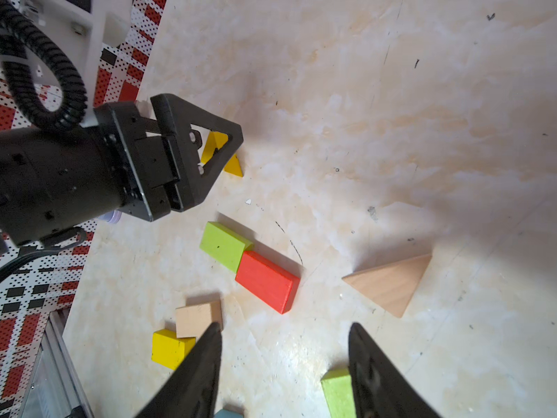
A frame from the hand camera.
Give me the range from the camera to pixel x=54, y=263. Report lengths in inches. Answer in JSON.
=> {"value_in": 18.4}
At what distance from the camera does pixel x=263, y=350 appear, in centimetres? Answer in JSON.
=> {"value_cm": 22.3}
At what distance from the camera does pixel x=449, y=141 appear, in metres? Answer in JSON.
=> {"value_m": 0.163}
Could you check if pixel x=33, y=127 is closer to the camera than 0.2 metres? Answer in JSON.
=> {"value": true}
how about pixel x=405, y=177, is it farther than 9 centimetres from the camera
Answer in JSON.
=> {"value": true}
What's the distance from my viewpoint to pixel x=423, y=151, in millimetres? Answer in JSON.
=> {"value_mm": 171}
